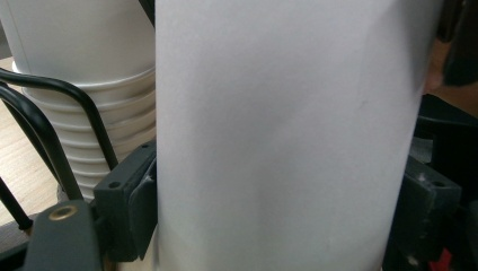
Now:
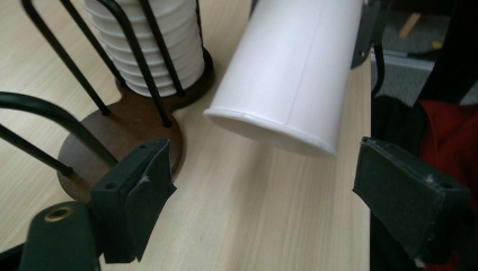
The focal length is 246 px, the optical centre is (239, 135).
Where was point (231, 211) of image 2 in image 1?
out of view
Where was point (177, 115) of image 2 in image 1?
hidden
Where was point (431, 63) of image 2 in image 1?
hidden
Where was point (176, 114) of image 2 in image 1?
hidden
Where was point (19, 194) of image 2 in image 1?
out of view
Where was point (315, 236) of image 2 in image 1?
out of view
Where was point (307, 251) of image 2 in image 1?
out of view
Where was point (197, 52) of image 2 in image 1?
hidden
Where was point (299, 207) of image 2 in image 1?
out of view
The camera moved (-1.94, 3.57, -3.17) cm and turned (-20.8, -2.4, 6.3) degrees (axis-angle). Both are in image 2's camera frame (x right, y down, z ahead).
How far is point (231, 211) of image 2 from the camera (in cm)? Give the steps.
Match in image 1: out of view, so can't triangulate
Depth by eye ≈ 19.9 cm
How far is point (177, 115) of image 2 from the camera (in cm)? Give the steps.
Match in image 1: hidden, so can't triangulate
Depth by eye ≈ 24.9 cm
